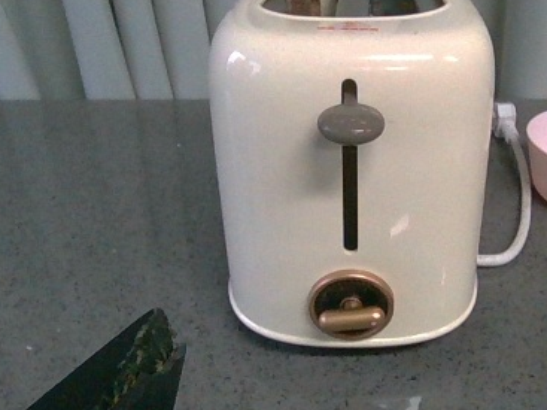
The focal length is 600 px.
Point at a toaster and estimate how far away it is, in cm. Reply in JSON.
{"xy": [352, 115], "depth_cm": 21.0}
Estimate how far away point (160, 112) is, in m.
0.577
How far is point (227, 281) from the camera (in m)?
0.353
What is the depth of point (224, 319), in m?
0.323
